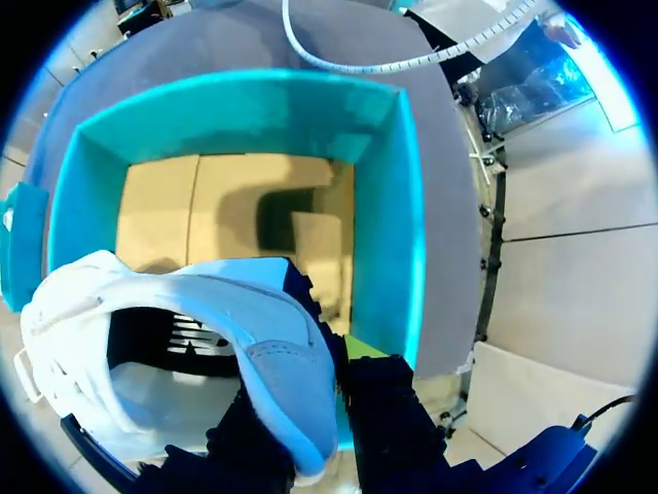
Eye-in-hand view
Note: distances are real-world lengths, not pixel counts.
Pixel [345, 277] lies at a distance from pixel [327, 210] of about nine centimetres.
Depth comparison of pixel [345, 277] and pixel [298, 115]: the farther is pixel [345, 277].
The actual distance between pixel [328, 110] and pixel [298, 115] is close to three centimetres.
Pixel [431, 358] has a depth from the camera of twenty-nine centimetres.
Of pixel [328, 110] and pixel [463, 98], the one nearer the lens is pixel [328, 110].
The distance from the camera to pixel [327, 210] is twenty-seven centimetres.
Relative to the camera, pixel [258, 183] sits at a depth of twenty-five centimetres.
